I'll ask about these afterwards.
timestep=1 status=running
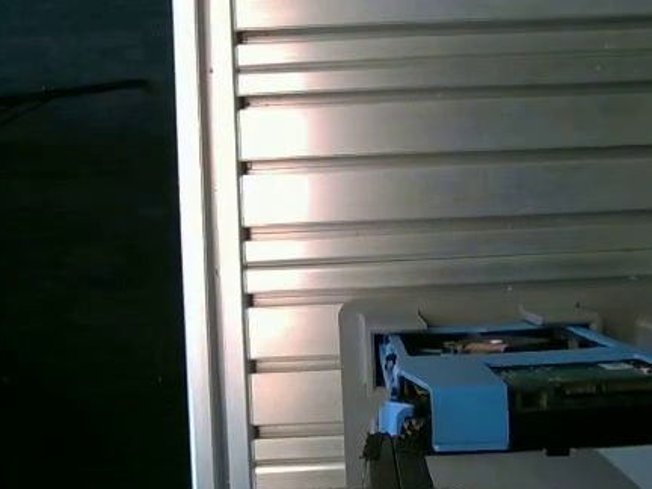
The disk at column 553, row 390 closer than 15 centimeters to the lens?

Nope.

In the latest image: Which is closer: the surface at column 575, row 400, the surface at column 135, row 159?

The surface at column 575, row 400.

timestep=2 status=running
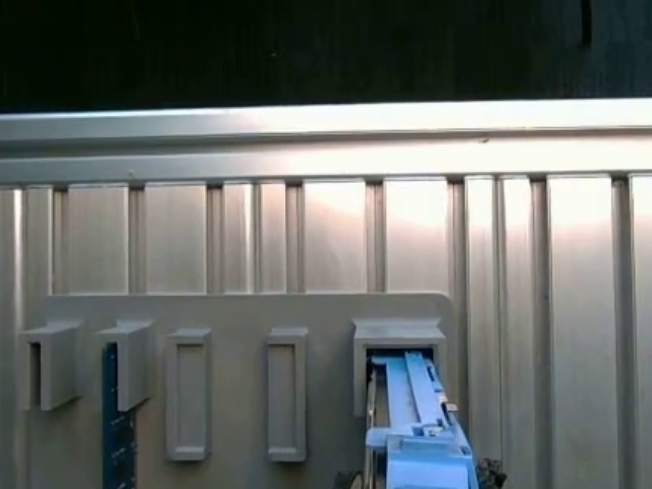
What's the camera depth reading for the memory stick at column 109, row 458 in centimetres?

27.0 centimeters.

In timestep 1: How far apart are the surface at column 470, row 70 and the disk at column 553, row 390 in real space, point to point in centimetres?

21.3 centimeters.

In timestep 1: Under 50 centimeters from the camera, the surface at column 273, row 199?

Yep.

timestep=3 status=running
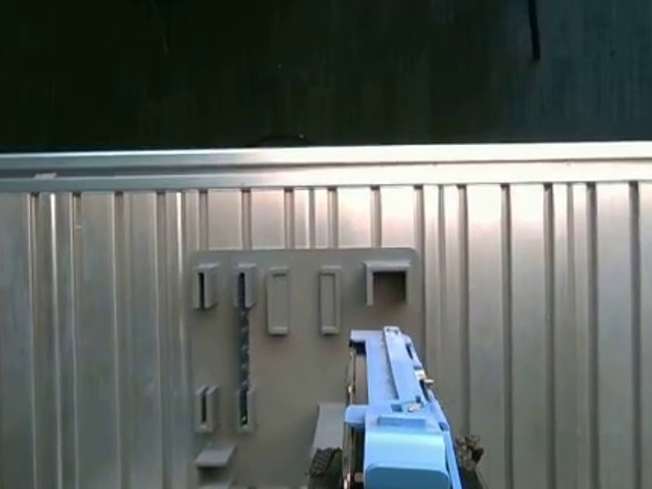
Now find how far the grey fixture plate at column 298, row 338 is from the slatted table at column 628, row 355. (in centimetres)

30.4 centimeters.

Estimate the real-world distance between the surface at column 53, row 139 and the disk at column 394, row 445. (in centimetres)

144.1 centimeters.

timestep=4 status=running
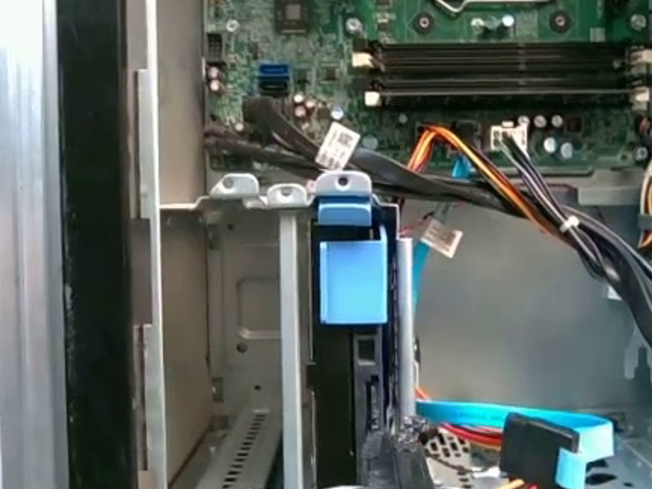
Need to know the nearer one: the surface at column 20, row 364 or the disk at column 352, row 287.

The disk at column 352, row 287.

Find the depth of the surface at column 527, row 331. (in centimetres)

34.5 centimeters.

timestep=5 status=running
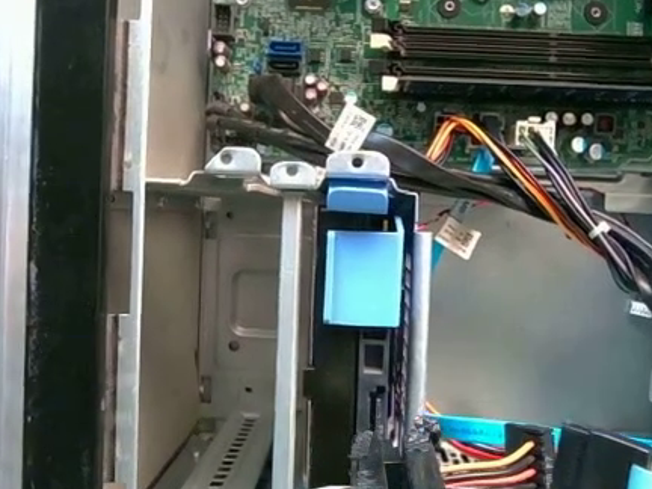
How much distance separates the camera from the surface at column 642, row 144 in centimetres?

29.5 centimeters.

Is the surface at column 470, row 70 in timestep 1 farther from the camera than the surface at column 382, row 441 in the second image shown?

Yep.

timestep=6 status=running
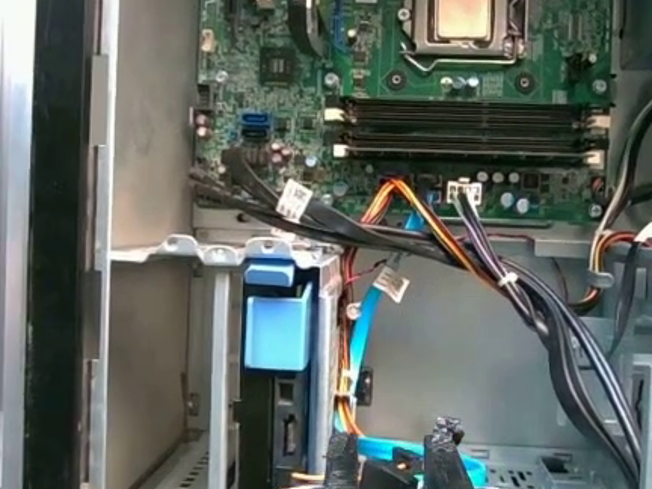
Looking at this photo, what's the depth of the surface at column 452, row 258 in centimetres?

30.0 centimeters.

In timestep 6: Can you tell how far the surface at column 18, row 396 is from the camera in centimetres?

40.5 centimeters.

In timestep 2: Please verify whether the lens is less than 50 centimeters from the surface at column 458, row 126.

Yep.

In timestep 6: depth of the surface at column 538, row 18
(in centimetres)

33.7 centimeters.

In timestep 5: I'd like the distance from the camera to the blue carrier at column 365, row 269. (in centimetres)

16.4 centimeters.

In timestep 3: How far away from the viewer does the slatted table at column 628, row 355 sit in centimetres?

53.7 centimeters.

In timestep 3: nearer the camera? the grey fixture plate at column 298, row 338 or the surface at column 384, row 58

The grey fixture plate at column 298, row 338.

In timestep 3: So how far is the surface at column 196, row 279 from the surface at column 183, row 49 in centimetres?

98.3 centimeters.

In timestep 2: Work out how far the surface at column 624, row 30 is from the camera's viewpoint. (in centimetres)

102.2 centimeters.

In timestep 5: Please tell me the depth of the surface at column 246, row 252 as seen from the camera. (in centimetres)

32.1 centimeters.

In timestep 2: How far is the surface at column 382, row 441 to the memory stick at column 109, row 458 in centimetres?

16.9 centimeters.

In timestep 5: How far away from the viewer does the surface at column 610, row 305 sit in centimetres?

31.7 centimeters.

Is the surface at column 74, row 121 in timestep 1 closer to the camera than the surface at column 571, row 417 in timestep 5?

Nope.

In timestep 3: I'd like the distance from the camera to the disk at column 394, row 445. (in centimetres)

12.7 centimeters.

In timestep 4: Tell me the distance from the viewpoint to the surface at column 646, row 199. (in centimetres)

30.0 centimeters.

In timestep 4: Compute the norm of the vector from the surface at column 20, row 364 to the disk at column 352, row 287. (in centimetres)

26.1 centimeters.

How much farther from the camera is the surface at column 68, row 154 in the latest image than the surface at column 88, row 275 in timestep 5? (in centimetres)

5.7 centimeters.

